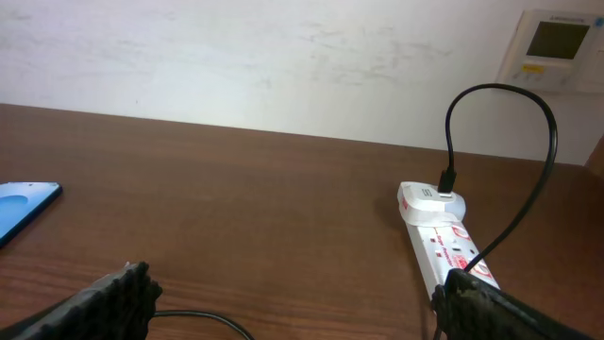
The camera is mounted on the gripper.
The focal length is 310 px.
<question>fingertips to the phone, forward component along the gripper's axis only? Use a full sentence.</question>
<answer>The approach depth from the fingertips to the phone is about 24.7 centimetres.</answer>
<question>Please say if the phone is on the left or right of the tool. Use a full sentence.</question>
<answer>From the hand's current position, the phone is to the left.</answer>
